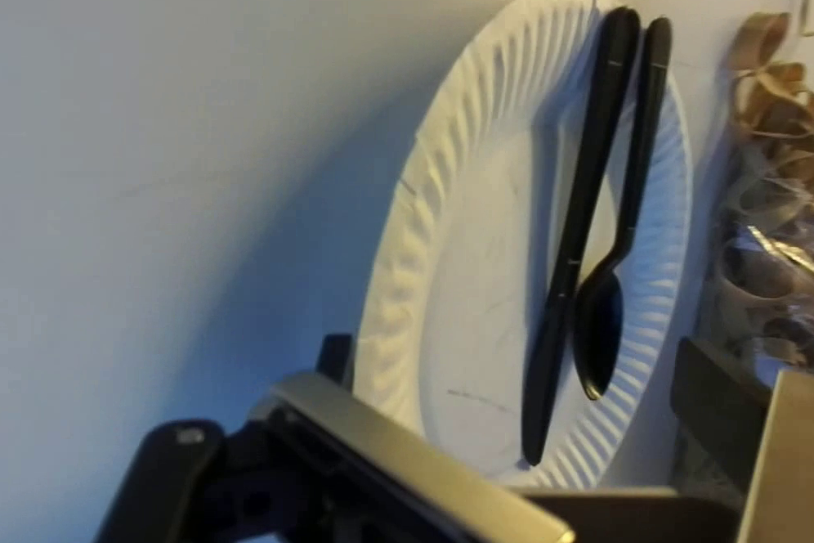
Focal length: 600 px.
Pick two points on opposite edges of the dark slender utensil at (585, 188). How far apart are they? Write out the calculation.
Real size: about 17.7 cm
Edges: (527, 460), (625, 8)
Size in pixels = sqrt((625 - 527)^2 + (460 - 8)^2) = 463 px
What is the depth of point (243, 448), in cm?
10.9
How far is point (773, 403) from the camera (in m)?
0.11
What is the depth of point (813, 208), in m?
0.34
